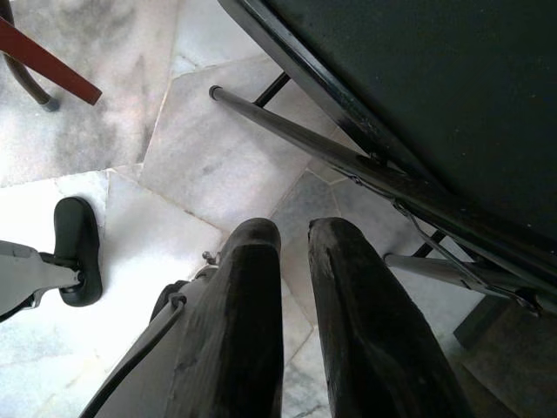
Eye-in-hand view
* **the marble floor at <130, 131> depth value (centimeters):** 62.5
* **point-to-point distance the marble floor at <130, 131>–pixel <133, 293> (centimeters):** 29.6
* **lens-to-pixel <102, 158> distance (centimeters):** 62.9
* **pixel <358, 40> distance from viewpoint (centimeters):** 20.2
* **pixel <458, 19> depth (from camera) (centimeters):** 20.3
